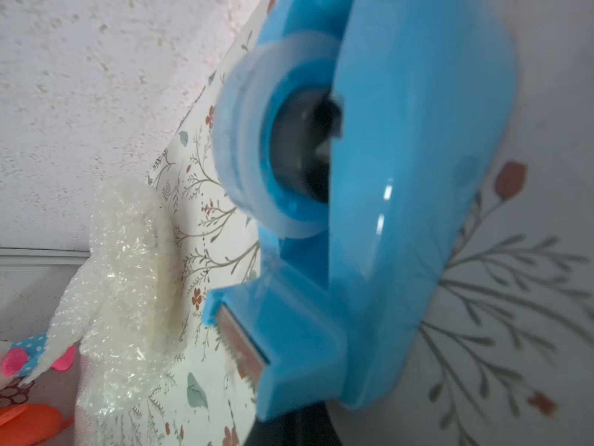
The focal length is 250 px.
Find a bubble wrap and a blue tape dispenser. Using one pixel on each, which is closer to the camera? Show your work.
Bubble wrap: at (118, 310), depth ~ 16.7 cm
Blue tape dispenser: at (365, 103), depth ~ 4.2 cm
Depths: 4.2 < 16.7
Answer: blue tape dispenser
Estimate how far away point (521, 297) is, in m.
0.056
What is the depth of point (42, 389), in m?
0.518
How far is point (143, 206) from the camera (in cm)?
19.3
